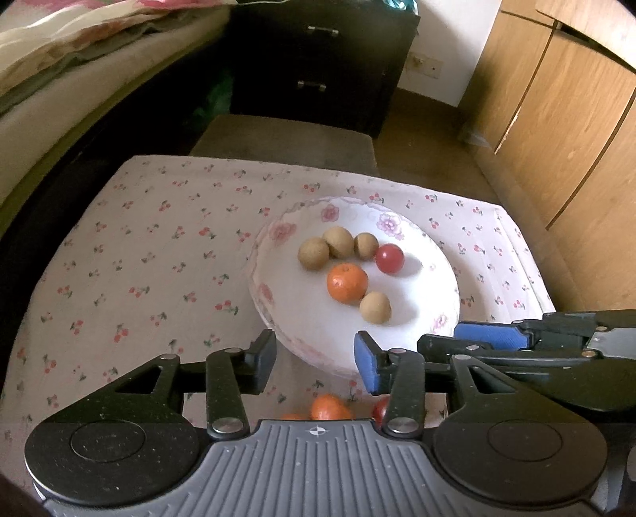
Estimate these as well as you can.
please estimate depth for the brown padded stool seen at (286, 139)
42.4 centimetres
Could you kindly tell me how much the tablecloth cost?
I'm sorry, but I can't tell the tablecloth's price from a photo.
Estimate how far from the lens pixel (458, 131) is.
119.5 centimetres
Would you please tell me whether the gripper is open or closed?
The gripper is open, with a clear gap between its jaws.
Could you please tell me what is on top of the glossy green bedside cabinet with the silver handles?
The cabinet with silver handles is actually black, and a bluish-green item is partly visible on top of it.
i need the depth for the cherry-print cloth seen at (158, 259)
24.7 centimetres
